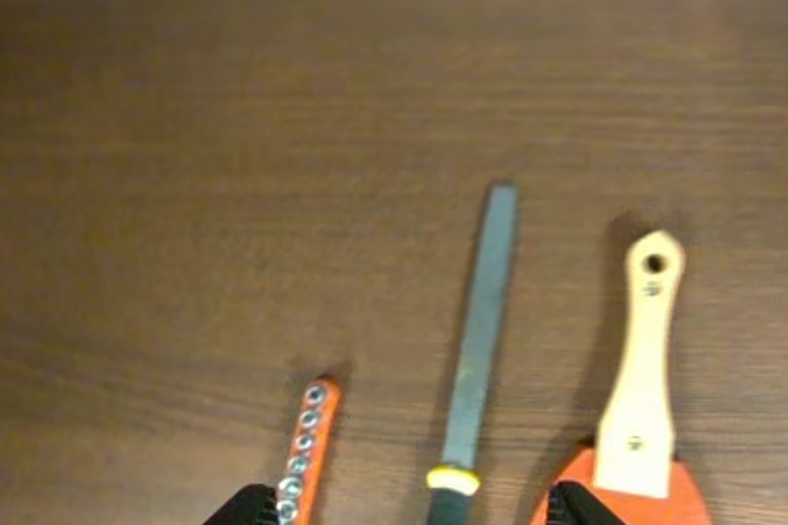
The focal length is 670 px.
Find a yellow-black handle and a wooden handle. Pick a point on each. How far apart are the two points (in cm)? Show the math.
Yellow-black handle: at (460, 478), depth ≈ 34.3 cm
Wooden handle: at (633, 441), depth ≈ 32.7 cm
Gap in the image plane ≈ 8.7 cm
Depth gap = 34.3 - 32.7 = 1.6 cm
Total distance = √(gap in the image plane² + depth gap²) = √(8.7² + 1.6²) = 8.8 cm
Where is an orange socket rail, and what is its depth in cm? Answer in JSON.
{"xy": [321, 399], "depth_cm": 36.7}
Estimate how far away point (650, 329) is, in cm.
33.1
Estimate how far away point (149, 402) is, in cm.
40.0
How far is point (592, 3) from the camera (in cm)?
36.6
